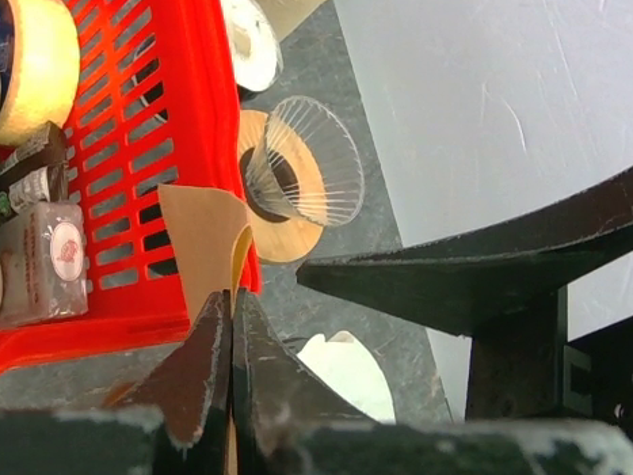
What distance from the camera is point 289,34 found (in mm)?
688

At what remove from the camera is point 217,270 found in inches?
5.93

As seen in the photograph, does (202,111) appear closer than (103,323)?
No

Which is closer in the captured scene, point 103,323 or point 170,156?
point 103,323

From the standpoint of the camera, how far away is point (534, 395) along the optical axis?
0.658 ft

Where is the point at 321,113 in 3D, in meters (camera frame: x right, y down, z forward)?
(0.003, -0.091, 0.430)

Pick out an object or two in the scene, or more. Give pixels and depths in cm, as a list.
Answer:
- red basket (172, 110): 30.4 cm
- dripper (304, 164): 45.7 cm

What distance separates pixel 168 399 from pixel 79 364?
408 millimetres

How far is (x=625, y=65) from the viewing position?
65.9 cm

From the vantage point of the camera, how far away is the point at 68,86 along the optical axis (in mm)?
359

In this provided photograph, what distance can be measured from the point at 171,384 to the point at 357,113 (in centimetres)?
74.6

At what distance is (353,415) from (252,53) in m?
0.489

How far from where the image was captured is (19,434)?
31 mm

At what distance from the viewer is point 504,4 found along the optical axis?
735mm

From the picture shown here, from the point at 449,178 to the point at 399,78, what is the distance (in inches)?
6.35

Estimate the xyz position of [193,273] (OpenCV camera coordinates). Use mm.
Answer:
(-34, 10, 158)

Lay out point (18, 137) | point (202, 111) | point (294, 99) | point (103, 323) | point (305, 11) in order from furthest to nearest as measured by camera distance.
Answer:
point (305, 11) > point (294, 99) > point (18, 137) > point (202, 111) > point (103, 323)

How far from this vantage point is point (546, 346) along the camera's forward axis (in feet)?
0.670
